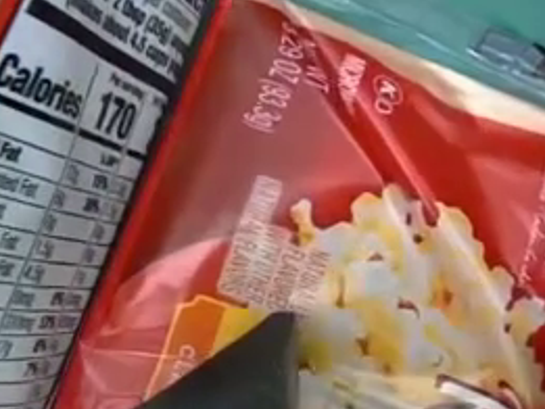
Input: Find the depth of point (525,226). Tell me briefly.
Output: That's 0.107 m.
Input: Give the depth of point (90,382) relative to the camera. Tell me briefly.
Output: It's about 0.125 m away.
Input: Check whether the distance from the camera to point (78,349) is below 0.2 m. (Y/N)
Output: Y
